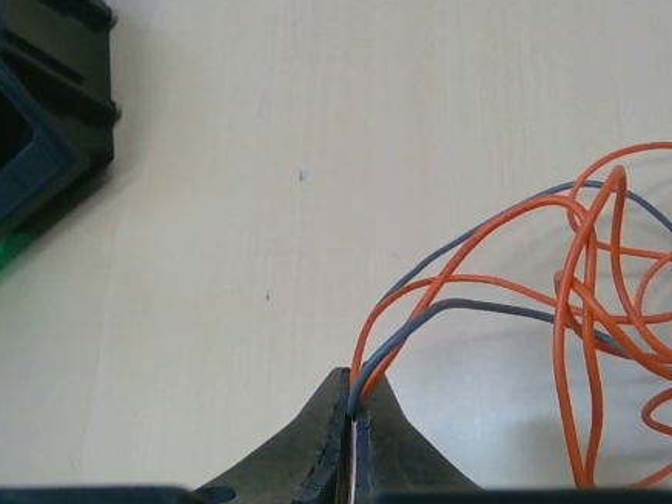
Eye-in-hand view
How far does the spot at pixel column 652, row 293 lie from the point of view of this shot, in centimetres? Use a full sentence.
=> The spot at pixel column 652, row 293 is at a depth of 16.6cm.
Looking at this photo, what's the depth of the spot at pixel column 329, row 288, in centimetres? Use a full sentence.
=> The range from the camera to the spot at pixel column 329, row 288 is 24.1cm.
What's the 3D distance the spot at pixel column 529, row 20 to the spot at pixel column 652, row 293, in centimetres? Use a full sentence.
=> The segment joining the spot at pixel column 529, row 20 and the spot at pixel column 652, row 293 has a length of 11.4cm.
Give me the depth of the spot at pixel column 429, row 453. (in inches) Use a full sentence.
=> In camera coordinates, the spot at pixel column 429, row 453 has a depth of 3.4in.
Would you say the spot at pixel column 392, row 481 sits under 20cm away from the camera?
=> Yes.
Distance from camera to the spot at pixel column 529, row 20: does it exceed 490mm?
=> No.
